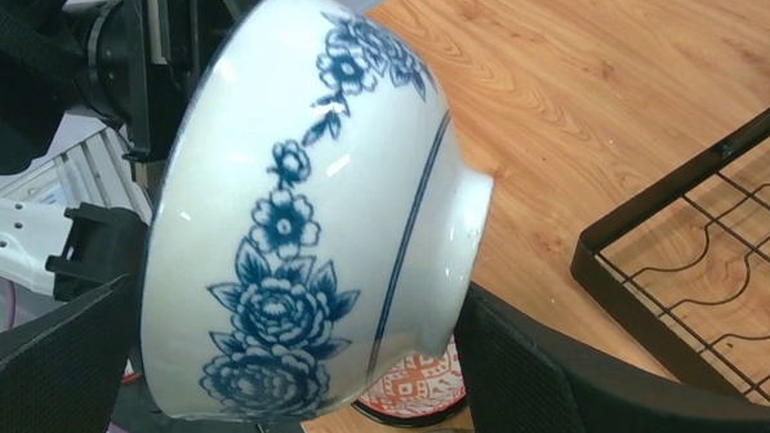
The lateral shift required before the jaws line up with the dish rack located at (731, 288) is 0.34m right.
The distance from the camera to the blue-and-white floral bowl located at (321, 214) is 0.10m.
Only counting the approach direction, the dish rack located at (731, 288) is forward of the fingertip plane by 0.16m.
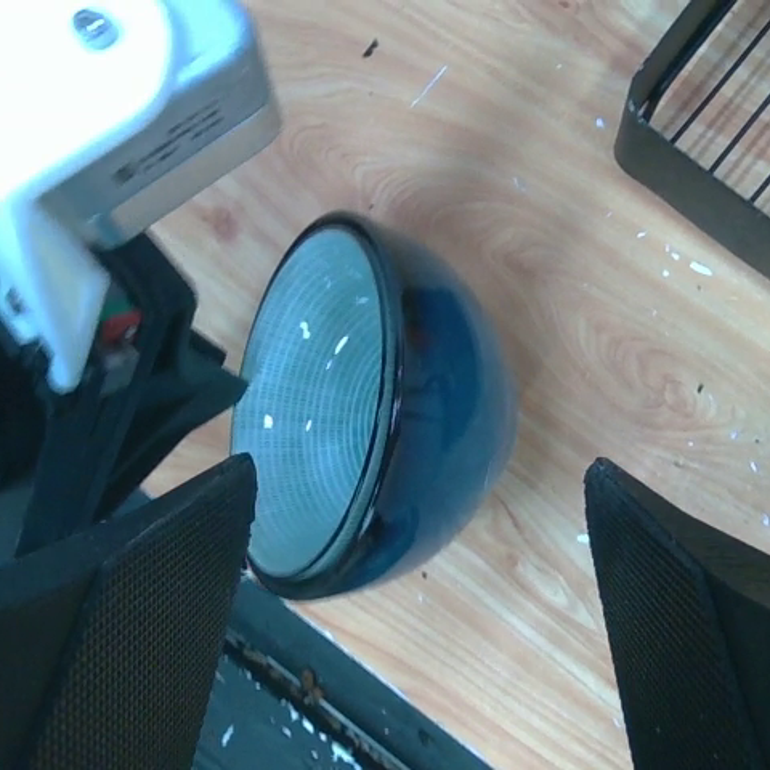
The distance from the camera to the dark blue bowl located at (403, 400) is 0.18m.
